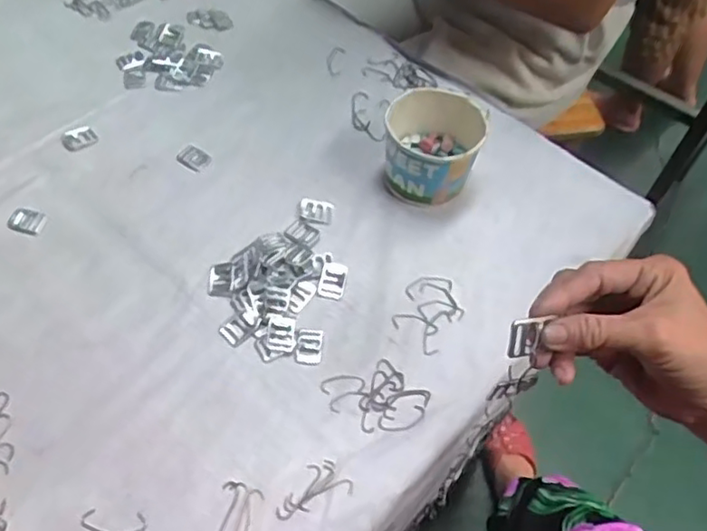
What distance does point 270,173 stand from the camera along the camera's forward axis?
0.648 metres

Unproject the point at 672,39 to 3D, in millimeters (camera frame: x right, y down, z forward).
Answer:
(1112, -788, 2234)

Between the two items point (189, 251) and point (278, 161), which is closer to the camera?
point (189, 251)

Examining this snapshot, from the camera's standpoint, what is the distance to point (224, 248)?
579 millimetres

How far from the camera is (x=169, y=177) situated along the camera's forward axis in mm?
622

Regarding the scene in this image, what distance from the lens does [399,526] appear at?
48.8 centimetres

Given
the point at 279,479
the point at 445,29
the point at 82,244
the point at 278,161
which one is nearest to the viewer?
the point at 279,479

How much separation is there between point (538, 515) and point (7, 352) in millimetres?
603

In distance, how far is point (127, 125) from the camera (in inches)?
25.64

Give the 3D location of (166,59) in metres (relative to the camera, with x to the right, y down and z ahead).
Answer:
(-0.205, -0.225, 0.700)

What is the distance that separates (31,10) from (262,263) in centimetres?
46.2

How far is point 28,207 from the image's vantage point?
59.7 centimetres

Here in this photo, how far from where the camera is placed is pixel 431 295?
1.839 feet

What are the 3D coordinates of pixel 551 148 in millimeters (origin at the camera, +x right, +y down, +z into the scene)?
(207, -123, 670)

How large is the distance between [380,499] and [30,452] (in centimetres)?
26.0

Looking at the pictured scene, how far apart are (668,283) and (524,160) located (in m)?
0.334

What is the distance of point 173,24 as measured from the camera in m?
0.747

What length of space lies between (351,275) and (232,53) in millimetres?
311

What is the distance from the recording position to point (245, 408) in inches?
19.65

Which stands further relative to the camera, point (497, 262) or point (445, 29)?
point (445, 29)

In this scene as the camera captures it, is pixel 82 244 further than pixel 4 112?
No

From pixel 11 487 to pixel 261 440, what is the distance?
0.178 m

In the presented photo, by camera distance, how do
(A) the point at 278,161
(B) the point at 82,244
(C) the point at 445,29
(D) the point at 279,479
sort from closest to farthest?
(D) the point at 279,479 → (B) the point at 82,244 → (A) the point at 278,161 → (C) the point at 445,29
